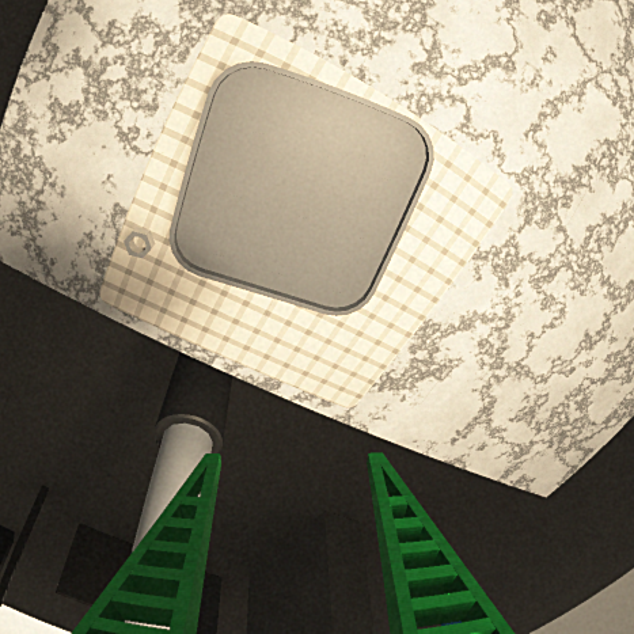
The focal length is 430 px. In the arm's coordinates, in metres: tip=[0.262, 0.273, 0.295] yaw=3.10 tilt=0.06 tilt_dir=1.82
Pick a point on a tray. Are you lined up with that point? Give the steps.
Tray: pixel (297, 189)
Where the gripper would land: (286, 201)
Offset right in the picture ≈ 0.011 m
Offset up in the picture ≈ 0.011 m
Picture right, in the arm's axes = (cos(yaw), sin(yaw)) = (cos(3.10), sin(3.10)) = (-0.999, 0.042)
Picture up, in the arm's axes = (-sin(yaw), cos(yaw)) = (-0.042, -0.999)
Move = offset right × picture right + offset up × picture up = 0.011 × (-0.999, 0.042) + 0.011 × (-0.042, -0.999) = (-0.011, -0.011) m
New position = tip + move = (0.262, 0.273) + (-0.011, -0.011) = (0.251, 0.262) m
Length of the move = √((-0.011)² + (-0.011)²) = 0.016 m
Lined up (within 0.02 m)? 0.016 < 0.02, so yes
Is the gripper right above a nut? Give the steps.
Nut: pixel (144, 236)
Where the gripper would land: (286, 201)
Offset right in the picture ≈ -0.137 m
Offset up in the picture ≈ -0.026 m
Picture right, in the arm's axes = (cos(yaw), sin(yaw)) = (cos(3.10), sin(3.10)) = (-0.999, 0.042)
Picture up, in the arm's axes = (-sin(yaw), cos(yaw)) = (-0.042, -0.999)
Move = offset right × picture right + offset up × picture up = -0.137 × (-0.999, 0.042) + (-0.026) × (-0.042, -0.999) = (0.138, 0.020) m
New position = tip + move = (0.262, 0.273) + (0.138, 0.020) = (0.400, 0.293) m
Length of the move = √(0.138² + 0.020²) = 0.139 m
Lined up (within 0.02 m)? 0.139 ≥ 0.02, so no
